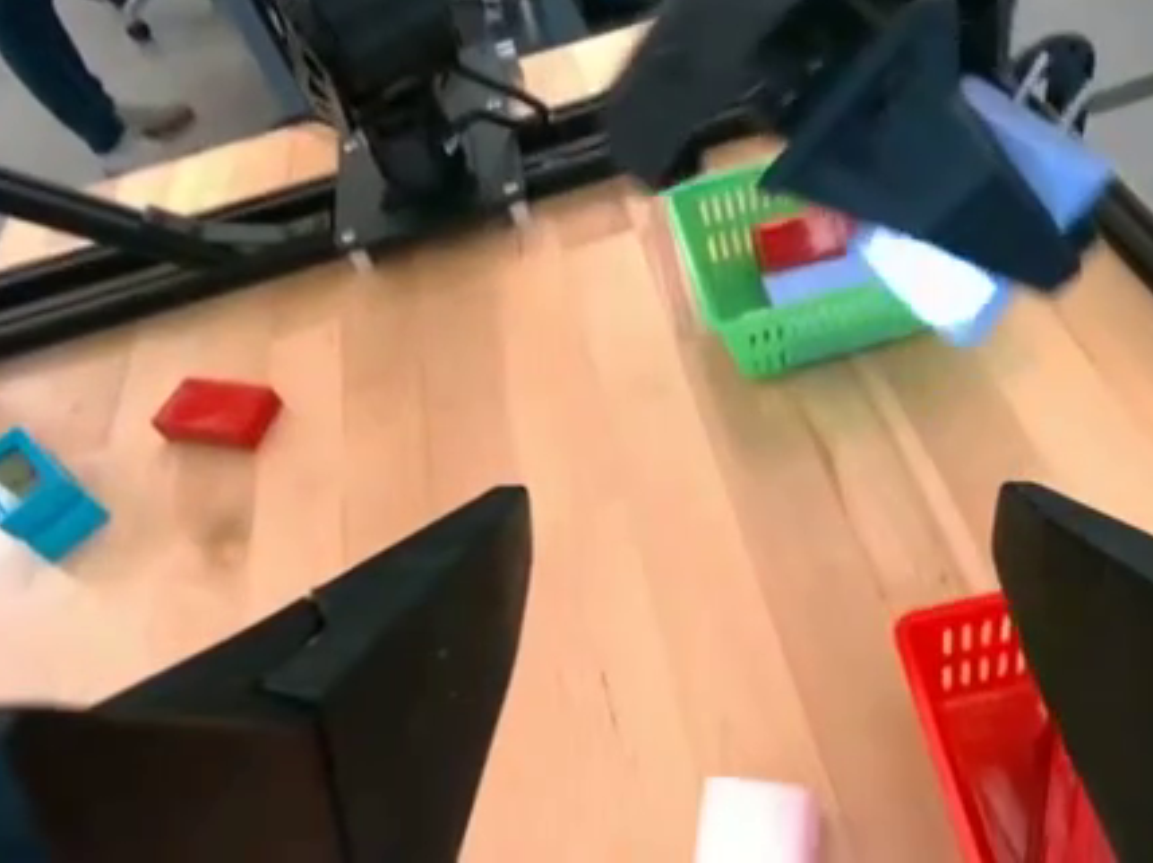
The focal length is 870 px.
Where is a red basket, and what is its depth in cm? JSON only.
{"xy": [1022, 813], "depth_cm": 30.3}
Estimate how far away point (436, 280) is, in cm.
54.5
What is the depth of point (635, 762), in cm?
33.8
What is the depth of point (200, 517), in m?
0.45
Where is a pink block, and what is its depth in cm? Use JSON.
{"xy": [759, 826], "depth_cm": 29.2}
